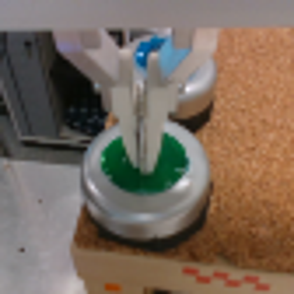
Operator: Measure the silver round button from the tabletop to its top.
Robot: Approx. 1.5 in.
